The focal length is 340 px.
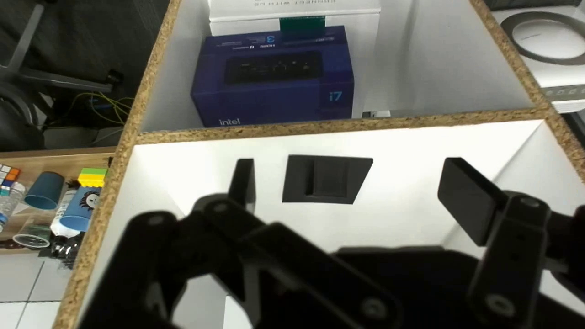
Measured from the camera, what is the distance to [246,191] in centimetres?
12.3

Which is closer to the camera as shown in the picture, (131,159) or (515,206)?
(515,206)

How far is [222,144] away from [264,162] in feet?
0.130

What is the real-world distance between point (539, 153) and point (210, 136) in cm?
26.1

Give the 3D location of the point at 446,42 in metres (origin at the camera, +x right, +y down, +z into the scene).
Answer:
(0.181, -0.148, 0.401)

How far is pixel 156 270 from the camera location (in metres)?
0.086

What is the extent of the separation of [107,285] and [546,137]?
301 millimetres

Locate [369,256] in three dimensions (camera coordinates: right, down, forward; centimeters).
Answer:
(2.0, 2.5, 9.1)

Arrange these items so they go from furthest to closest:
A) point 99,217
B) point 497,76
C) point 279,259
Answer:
1. point 497,76
2. point 99,217
3. point 279,259

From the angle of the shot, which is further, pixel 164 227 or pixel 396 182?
pixel 396 182

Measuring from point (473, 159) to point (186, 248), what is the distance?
0.887 ft

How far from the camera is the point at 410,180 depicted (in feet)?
1.023

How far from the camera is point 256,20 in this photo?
47.6 cm

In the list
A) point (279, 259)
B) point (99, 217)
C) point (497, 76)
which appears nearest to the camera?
point (279, 259)

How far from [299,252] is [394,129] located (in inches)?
8.01

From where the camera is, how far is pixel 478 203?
126 mm

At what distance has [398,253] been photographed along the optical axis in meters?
0.092

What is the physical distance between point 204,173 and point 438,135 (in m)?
0.200

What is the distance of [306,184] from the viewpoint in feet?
1.021

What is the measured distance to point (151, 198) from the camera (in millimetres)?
277

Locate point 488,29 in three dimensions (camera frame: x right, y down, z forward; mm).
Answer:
(192, -136, 333)

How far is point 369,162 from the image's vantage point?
0.955 feet
